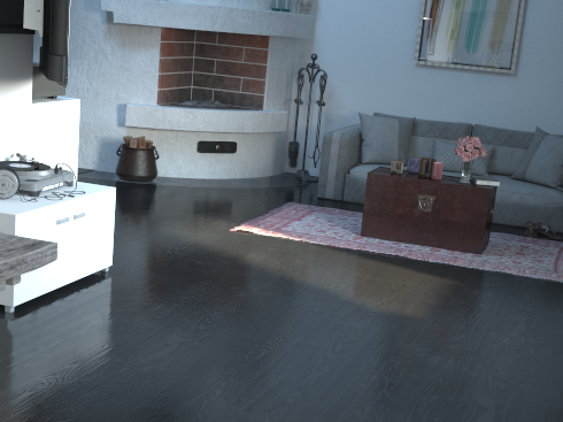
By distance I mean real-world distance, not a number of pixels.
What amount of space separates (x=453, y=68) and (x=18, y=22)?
5.23 meters

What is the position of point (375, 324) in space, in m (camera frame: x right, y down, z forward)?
(0.50, 0.61, 5.47)

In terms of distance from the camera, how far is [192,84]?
404 inches

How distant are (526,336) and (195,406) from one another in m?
2.21

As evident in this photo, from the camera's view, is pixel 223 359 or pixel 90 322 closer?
pixel 223 359

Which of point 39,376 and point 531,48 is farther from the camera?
point 531,48

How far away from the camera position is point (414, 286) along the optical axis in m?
6.37

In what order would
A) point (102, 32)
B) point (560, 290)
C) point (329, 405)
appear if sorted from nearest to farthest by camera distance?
point (329, 405) < point (560, 290) < point (102, 32)

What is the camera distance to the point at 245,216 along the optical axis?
8.10 m

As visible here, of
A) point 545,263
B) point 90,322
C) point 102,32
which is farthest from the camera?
point 102,32

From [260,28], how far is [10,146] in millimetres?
4177

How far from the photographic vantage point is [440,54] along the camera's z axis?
32.8 ft

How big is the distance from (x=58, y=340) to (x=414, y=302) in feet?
7.30

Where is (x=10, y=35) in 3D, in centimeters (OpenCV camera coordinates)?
(-153, -99, 582)

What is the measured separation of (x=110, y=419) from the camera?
12.7 ft

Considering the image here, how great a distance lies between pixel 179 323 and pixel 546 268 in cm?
316

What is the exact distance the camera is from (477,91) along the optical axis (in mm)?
9962

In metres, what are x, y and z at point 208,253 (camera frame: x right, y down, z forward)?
(-0.48, 0.28, 6.75)

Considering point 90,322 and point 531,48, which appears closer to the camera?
point 90,322

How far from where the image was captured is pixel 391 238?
7687 mm

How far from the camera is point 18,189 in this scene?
5.38m

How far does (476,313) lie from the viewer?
19.3 ft

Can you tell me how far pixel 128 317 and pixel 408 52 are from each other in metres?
5.72
